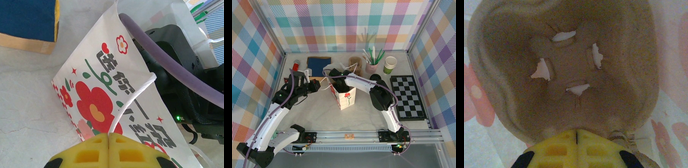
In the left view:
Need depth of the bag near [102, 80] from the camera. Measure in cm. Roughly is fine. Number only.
17
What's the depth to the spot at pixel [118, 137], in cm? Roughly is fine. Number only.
8
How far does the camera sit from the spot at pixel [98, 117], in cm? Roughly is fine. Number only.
21
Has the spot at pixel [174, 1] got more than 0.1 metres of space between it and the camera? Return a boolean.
true
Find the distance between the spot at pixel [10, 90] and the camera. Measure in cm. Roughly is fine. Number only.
29
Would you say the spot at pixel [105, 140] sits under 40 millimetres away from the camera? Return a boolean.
false
